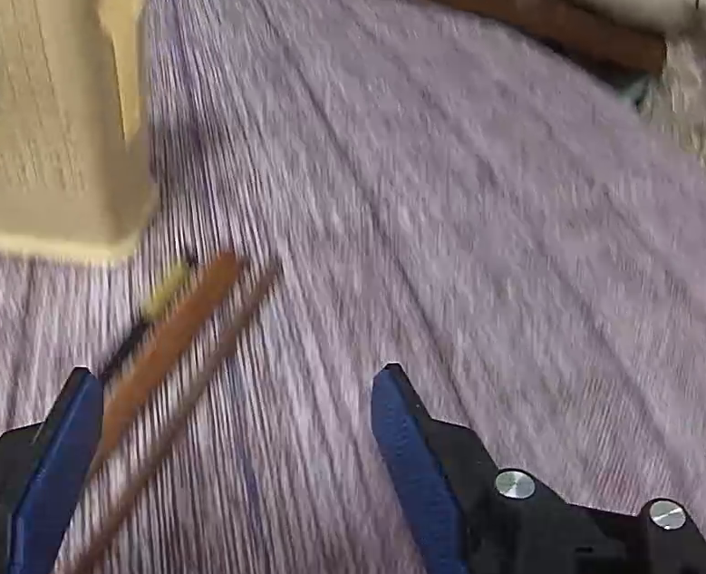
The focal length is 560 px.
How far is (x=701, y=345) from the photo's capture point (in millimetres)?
246

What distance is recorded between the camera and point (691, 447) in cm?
20.5

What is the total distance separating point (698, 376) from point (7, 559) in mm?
277

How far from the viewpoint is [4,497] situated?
2.65 inches

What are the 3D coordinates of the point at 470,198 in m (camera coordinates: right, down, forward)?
(0.066, -0.047, 0.301)

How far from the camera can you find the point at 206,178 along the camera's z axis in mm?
285

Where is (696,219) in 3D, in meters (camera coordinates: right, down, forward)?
(0.235, -0.037, 0.323)

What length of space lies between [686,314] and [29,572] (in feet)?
0.99

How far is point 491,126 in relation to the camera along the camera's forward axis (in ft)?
1.19

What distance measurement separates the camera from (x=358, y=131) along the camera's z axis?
336 mm

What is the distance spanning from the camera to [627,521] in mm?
77

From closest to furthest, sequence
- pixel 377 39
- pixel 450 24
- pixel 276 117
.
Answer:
pixel 276 117 → pixel 377 39 → pixel 450 24

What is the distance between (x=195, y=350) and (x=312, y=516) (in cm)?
7.9

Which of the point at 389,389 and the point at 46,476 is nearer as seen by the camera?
the point at 46,476

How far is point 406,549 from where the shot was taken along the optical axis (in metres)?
0.17

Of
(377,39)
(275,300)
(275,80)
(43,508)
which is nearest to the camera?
(43,508)

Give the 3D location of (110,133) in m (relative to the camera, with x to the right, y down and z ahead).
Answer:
(-0.093, -0.059, 0.195)

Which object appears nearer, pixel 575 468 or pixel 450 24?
pixel 575 468

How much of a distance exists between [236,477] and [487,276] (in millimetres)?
148

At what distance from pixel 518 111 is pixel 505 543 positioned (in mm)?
365

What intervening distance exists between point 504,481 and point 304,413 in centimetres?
12.3

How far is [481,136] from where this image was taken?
1.154 feet

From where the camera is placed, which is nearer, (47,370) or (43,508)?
(43,508)
